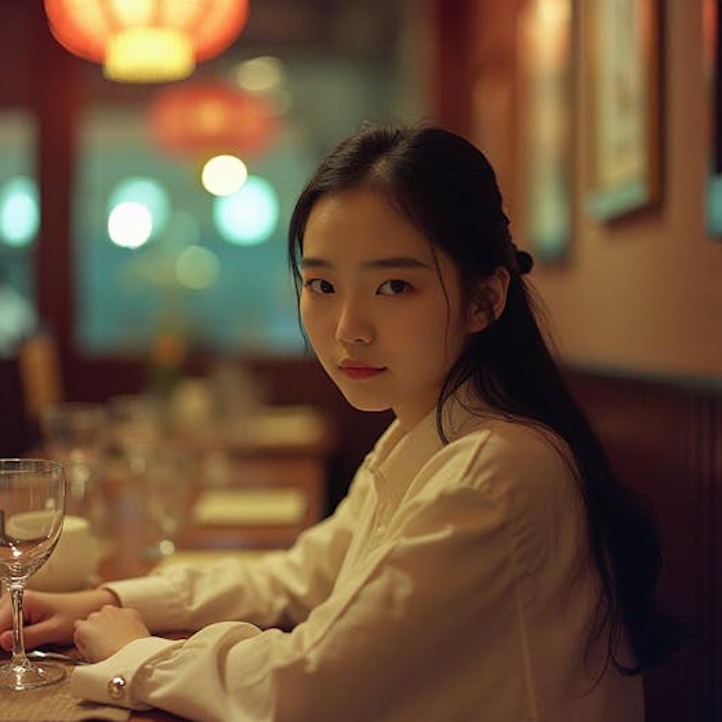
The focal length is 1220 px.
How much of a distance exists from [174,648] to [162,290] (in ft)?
15.2

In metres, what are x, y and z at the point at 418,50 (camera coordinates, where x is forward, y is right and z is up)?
(5.55, 0.26, 1.42)

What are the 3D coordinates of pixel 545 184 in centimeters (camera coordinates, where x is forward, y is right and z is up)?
(345, 52, 50)

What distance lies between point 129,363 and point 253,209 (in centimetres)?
112

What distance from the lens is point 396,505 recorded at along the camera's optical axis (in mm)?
1250

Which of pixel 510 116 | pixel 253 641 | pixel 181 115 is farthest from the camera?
pixel 181 115

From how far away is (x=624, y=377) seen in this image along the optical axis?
223cm

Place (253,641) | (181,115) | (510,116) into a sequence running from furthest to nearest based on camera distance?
1. (181,115)
2. (510,116)
3. (253,641)

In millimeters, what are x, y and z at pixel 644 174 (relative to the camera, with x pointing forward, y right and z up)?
(2209, 514, 339)

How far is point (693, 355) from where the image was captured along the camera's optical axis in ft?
6.27

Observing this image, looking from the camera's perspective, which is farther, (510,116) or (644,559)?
(510,116)

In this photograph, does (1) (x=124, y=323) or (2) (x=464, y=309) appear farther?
(1) (x=124, y=323)

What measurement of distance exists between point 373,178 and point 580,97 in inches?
75.1

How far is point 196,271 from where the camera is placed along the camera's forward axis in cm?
583

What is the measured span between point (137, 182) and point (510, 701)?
4.88m

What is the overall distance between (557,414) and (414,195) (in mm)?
262

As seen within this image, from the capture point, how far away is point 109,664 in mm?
1120

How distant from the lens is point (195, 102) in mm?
5231

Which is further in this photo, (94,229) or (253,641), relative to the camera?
(94,229)

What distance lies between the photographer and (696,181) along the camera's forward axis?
193cm

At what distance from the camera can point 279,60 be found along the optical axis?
590cm

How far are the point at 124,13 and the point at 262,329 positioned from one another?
2.63 m

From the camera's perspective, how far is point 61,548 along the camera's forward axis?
4.80 feet
